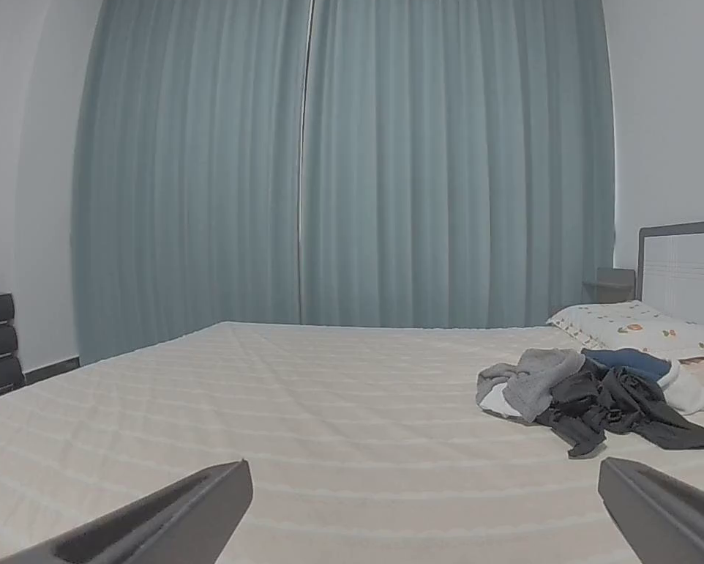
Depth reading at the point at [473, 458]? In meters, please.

0.54 m from the camera.

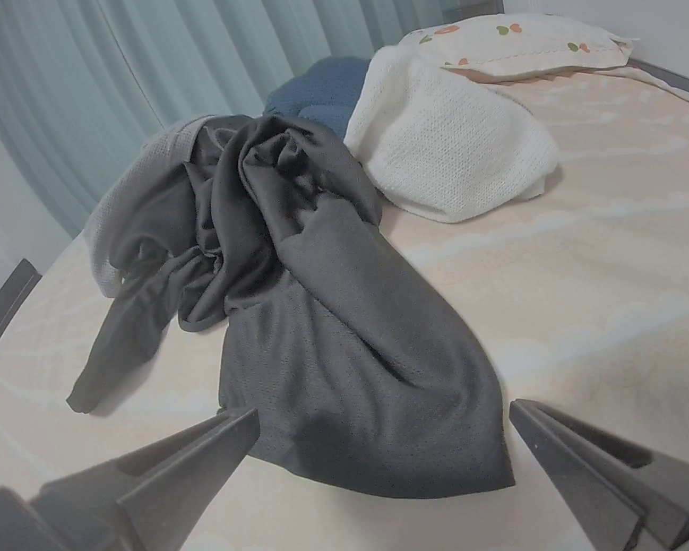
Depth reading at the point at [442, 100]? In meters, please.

0.14 m from the camera.

